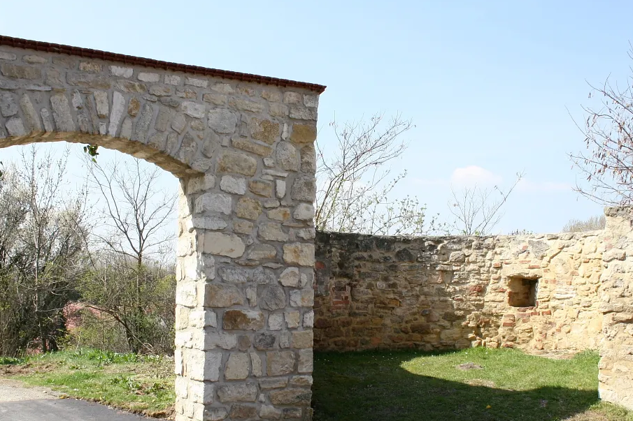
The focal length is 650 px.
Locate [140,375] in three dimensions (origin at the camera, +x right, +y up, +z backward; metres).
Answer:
(-2.51, -2.35, -9.17)

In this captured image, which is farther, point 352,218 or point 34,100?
point 352,218

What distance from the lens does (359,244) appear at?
32.4 feet

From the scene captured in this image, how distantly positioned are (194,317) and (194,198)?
1086 millimetres

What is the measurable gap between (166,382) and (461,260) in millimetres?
4806

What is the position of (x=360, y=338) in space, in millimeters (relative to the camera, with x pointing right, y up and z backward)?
(655, -1910, -9741)

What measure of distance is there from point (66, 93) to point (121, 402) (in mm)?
4175

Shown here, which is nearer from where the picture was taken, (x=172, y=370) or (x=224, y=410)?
(x=224, y=410)

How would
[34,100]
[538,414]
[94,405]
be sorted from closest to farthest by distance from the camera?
[34,100] < [538,414] < [94,405]

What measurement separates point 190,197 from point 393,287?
477 centimetres

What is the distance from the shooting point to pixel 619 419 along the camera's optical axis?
589cm

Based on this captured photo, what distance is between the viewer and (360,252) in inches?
388

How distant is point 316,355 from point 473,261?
9.69 ft

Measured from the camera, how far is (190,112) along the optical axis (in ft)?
19.0

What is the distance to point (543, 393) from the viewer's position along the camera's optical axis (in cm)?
669

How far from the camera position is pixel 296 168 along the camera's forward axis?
6.31 metres

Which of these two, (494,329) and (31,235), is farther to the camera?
(31,235)

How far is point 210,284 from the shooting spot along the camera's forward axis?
5.78 meters

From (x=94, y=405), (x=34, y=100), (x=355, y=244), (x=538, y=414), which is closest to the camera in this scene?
(x=34, y=100)

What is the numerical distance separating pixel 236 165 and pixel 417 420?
2.89m

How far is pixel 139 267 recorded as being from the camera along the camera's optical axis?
15402 millimetres

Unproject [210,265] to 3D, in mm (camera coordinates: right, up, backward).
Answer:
(-943, -493, -5797)

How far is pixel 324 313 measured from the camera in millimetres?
9459
